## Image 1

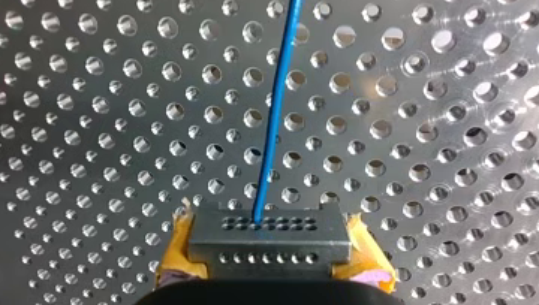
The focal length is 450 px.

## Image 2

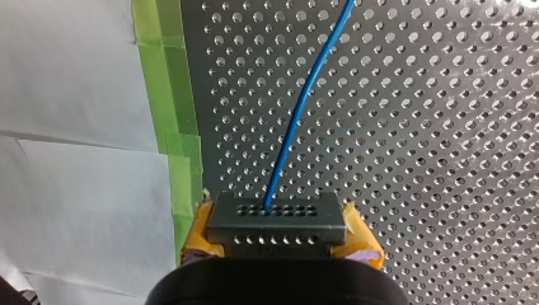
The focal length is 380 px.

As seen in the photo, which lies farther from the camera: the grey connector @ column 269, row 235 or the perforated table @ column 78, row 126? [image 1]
The perforated table

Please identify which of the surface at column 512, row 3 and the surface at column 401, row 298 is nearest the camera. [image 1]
The surface at column 512, row 3

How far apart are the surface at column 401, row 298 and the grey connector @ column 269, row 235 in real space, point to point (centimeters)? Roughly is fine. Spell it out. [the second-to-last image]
Sixteen centimetres

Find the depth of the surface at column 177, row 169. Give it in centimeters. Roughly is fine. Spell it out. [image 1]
Twenty-four centimetres

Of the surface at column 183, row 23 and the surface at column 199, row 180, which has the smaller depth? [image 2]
The surface at column 183, row 23

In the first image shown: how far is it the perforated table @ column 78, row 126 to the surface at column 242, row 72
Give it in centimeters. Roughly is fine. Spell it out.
Ten centimetres

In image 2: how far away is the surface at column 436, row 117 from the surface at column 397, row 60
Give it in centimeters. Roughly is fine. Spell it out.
Seven centimetres

